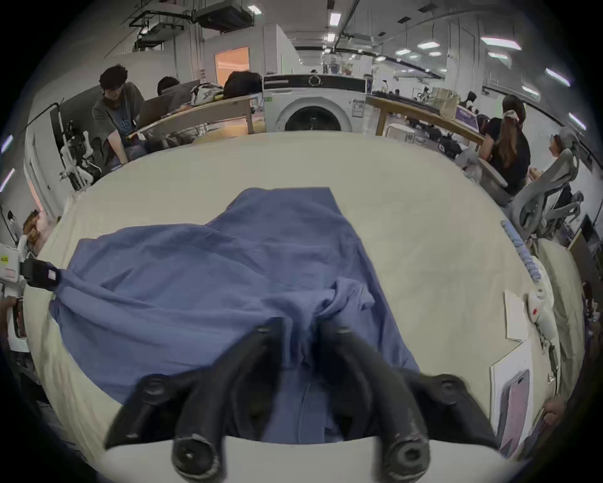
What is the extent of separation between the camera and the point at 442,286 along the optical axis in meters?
0.183

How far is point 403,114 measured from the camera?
77.3cm

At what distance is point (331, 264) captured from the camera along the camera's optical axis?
194 mm

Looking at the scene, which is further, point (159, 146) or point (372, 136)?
point (159, 146)

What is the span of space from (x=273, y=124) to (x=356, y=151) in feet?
2.265

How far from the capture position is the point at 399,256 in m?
0.218

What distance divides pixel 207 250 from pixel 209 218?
3.71 inches

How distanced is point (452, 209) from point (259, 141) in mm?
641

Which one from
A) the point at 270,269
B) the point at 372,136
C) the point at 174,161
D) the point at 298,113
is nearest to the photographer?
the point at 270,269

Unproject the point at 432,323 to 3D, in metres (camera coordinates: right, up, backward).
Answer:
(0.148, -0.093, -0.152)

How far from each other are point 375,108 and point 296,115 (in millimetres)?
478

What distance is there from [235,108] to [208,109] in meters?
0.161

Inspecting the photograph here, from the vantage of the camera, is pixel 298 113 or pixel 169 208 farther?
pixel 298 113

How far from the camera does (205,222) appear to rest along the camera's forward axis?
26.4 centimetres

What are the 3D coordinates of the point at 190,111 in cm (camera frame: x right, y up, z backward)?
(-58.7, 69.0, -65.7)

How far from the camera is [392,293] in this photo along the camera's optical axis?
0.182 meters

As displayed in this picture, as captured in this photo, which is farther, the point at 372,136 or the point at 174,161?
the point at 372,136

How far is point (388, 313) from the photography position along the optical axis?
16.2 centimetres

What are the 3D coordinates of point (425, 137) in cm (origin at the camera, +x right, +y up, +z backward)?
(303.0, 254.0, -318.3)

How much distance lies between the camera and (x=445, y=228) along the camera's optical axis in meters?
0.260

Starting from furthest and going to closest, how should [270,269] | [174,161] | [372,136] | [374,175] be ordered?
[372,136] > [174,161] > [374,175] > [270,269]

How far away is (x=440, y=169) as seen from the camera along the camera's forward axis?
1.562ft

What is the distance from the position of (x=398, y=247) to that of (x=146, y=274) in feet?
1.107
